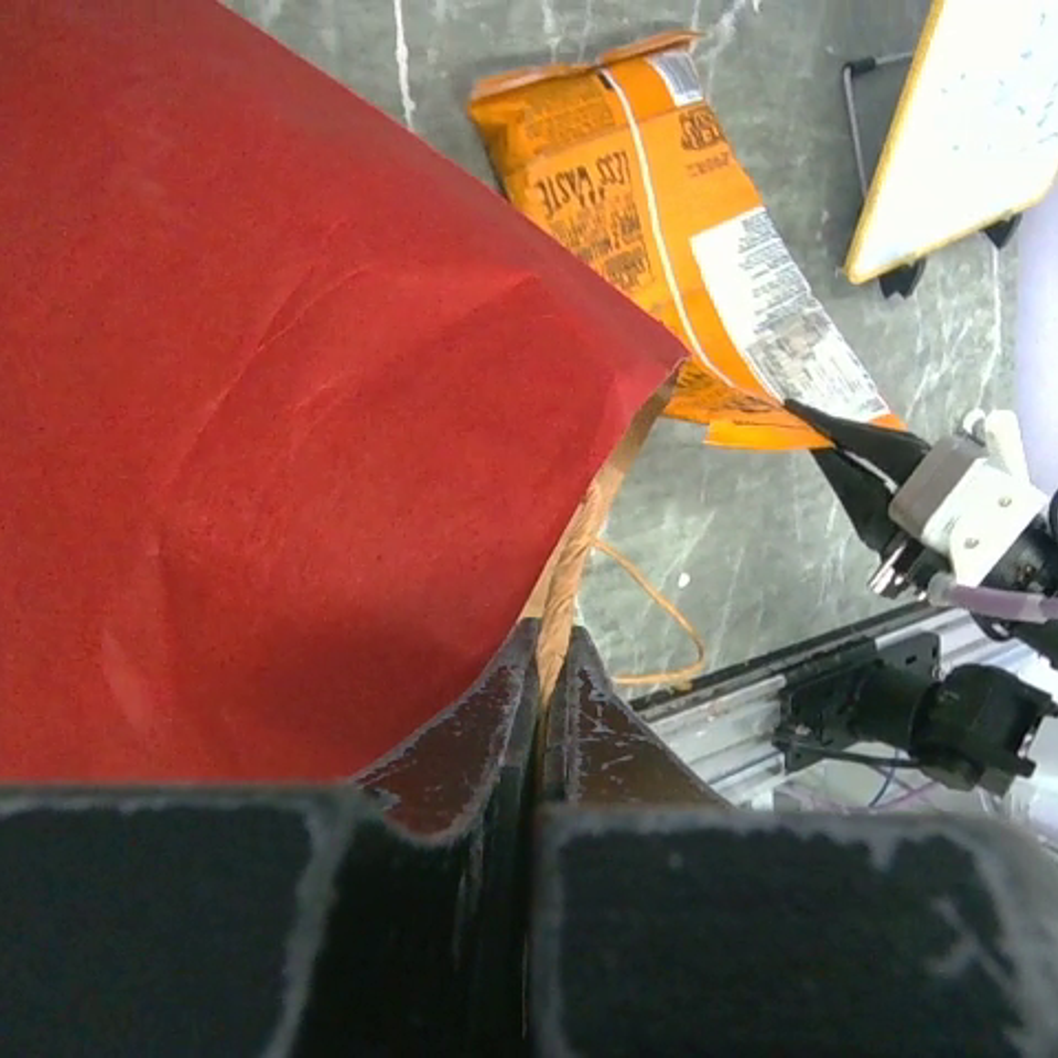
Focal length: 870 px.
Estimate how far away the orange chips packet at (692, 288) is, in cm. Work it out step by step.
Actual size ≈ 24.5 cm
Opposite edges: (575, 66), (777, 448)
Size in pixels = √((777 − 575)² + (448 − 66)²) = 432 px
Depth = focal length × actual size ÷ size in pixels = 870 × 24.5 ÷ 432 = 49.3 cm
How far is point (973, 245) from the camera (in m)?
0.745
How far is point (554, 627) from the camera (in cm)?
14.0
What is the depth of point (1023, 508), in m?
0.346
